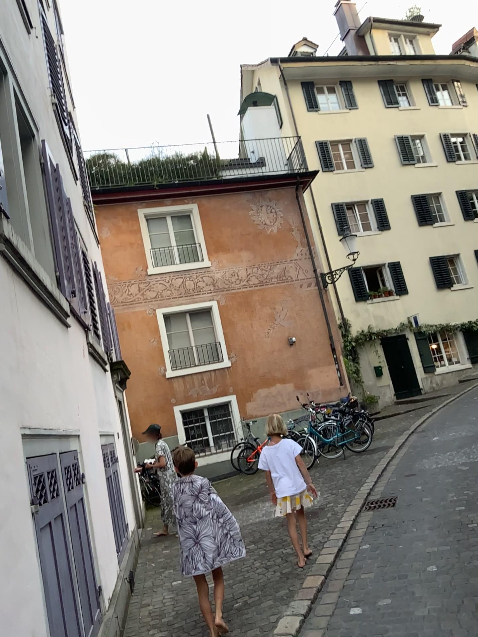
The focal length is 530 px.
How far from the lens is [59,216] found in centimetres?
435

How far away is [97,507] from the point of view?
4.30m

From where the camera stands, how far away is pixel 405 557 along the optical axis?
4199 mm

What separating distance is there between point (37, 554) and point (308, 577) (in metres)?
2.63

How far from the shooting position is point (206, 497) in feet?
12.0

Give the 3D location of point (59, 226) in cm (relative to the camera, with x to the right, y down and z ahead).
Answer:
(-146, -73, 432)

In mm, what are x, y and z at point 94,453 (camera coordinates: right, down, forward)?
(-1286, 1206, 4711)

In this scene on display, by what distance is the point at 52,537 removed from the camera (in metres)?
2.63

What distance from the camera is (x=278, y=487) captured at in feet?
15.4

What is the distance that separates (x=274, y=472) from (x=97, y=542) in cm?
158

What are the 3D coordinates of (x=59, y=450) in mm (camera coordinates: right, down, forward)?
(-1041, 773, 3076)

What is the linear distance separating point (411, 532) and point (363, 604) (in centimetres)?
128

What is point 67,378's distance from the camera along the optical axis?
12.2ft

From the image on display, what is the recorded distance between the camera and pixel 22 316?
2.62m

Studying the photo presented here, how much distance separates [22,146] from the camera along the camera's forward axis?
147 inches
